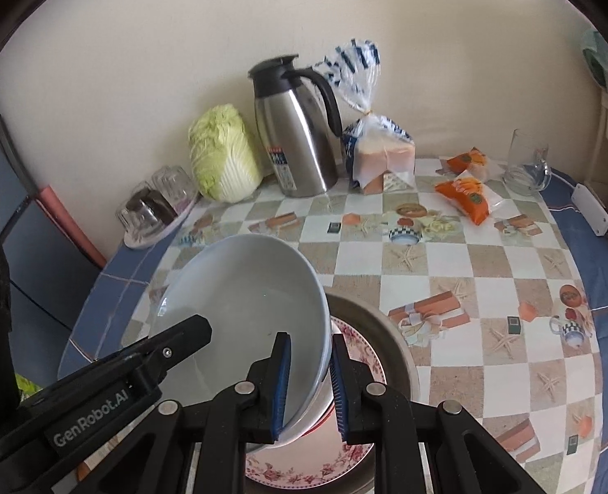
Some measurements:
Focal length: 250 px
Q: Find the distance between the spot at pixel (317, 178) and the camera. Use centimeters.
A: 47.5
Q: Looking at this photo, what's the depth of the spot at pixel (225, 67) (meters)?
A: 0.443
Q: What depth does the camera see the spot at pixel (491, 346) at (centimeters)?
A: 21.9
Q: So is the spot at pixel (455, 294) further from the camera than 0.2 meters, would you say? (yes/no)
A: Yes
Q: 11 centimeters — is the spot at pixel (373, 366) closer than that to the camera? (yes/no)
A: No
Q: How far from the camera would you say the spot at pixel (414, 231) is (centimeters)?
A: 36.5
